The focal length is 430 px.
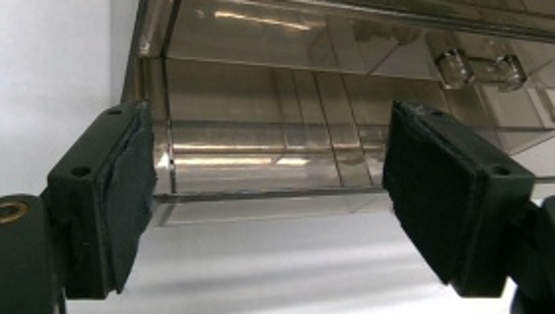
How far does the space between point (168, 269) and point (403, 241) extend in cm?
11.5

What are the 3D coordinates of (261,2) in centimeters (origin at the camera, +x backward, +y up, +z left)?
(-10.6, 3.9, 0.4)

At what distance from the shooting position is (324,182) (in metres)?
0.21

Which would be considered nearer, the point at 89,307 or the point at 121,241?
the point at 121,241

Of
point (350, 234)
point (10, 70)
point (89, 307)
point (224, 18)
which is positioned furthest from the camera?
point (350, 234)

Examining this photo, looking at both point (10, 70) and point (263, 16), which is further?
point (10, 70)

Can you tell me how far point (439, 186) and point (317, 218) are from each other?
0.389 feet

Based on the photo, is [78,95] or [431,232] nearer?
[431,232]

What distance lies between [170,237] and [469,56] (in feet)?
0.42

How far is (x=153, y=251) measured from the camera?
0.546 feet

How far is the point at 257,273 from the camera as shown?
7.12 inches

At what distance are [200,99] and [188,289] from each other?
0.271 feet

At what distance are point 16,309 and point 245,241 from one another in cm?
13.5

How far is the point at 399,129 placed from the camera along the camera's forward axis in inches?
3.92

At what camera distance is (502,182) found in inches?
2.96

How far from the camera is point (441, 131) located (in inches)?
3.56

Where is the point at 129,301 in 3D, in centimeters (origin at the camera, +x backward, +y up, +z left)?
(-15.7, -5.3, 5.4)

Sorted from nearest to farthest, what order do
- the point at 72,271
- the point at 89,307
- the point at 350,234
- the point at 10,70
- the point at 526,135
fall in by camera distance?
the point at 72,271 → the point at 89,307 → the point at 10,70 → the point at 350,234 → the point at 526,135

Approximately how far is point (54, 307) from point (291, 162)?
0.518ft

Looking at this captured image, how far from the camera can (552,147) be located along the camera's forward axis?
23.4 centimetres

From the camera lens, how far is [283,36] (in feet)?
0.40

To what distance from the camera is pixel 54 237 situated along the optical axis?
68 millimetres

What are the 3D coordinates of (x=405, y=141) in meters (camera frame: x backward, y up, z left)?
(-0.097, 0.004, -0.028)
